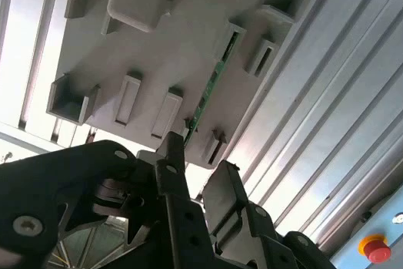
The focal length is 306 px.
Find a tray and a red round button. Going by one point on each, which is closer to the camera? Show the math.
Tray: at (159, 43), depth ≈ 30.6 cm
Red round button: at (373, 247), depth ≈ 37.9 cm
Comparison: 30.6 < 37.9
Answer: tray
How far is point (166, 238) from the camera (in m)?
0.09
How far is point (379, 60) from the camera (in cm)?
31.6
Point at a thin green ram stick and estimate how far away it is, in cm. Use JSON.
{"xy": [210, 84], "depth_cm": 32.1}
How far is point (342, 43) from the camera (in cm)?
30.9
